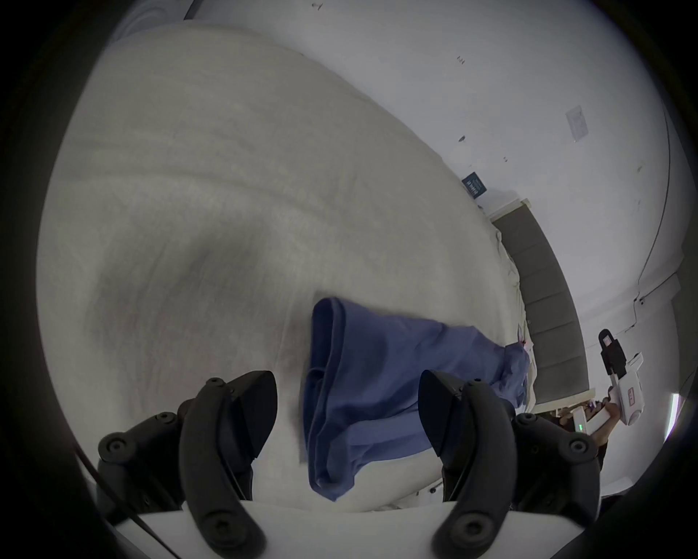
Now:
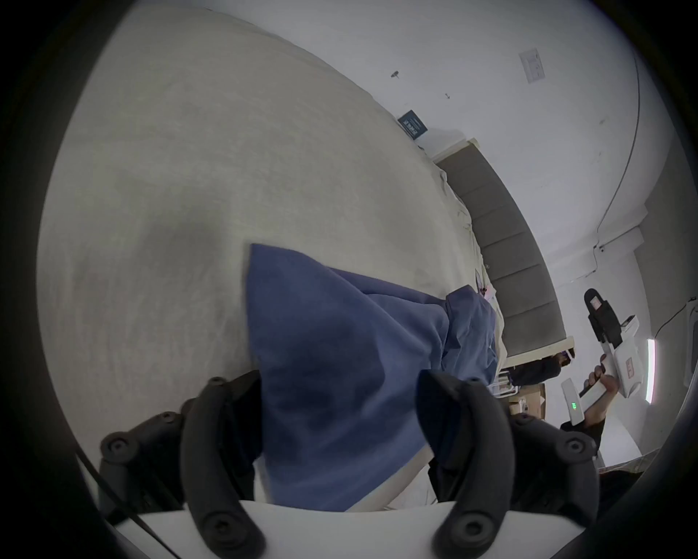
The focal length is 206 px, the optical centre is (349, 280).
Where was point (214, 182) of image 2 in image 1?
[401, 268]
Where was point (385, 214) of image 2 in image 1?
[462, 283]
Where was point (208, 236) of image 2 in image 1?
[404, 299]
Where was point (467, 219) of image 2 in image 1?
[516, 278]
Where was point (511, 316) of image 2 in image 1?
[543, 367]
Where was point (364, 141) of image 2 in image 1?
[449, 223]
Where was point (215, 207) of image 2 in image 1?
[404, 283]
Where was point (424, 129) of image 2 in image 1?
[484, 189]
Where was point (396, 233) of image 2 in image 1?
[468, 297]
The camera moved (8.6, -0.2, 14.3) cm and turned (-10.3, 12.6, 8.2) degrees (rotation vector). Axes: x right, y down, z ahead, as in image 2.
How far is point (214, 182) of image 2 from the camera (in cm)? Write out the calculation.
Same point in image 1: (401, 268)
Lens distortion: too large to triangulate
Depth by eye ~ 9.9 cm
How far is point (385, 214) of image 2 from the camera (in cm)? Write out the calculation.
Same point in image 1: (462, 283)
Lens distortion: too large to triangulate
Depth by eye ~ 25.5 cm
